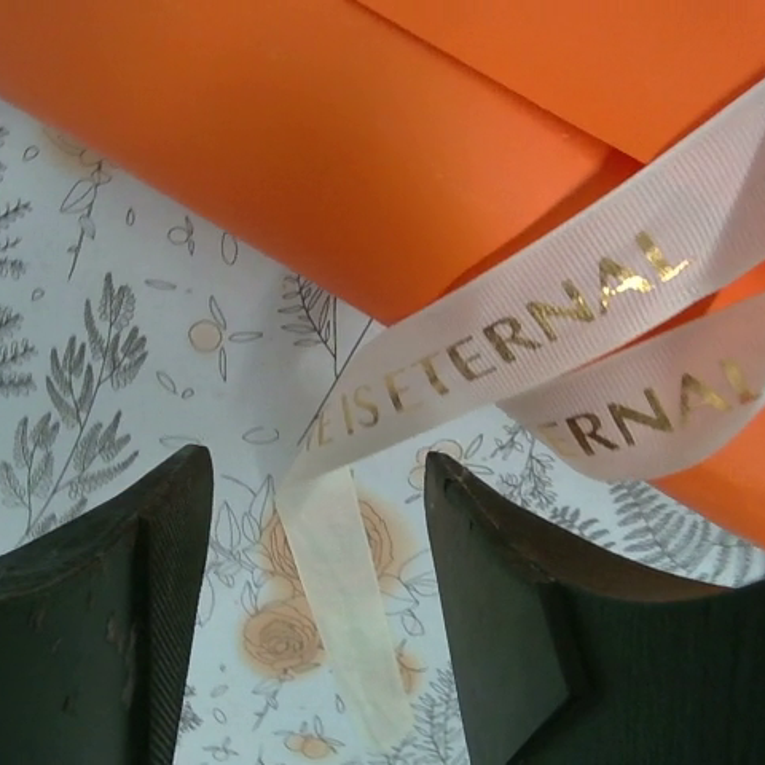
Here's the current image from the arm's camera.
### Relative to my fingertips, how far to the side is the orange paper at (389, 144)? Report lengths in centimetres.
Right by 1.2 centimetres.

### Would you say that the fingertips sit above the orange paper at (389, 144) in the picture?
No.

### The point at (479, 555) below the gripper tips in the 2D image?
Yes.

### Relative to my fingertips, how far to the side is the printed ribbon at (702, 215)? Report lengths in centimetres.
Right by 6.3 centimetres.

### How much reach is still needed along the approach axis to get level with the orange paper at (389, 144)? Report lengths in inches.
0.7 inches.

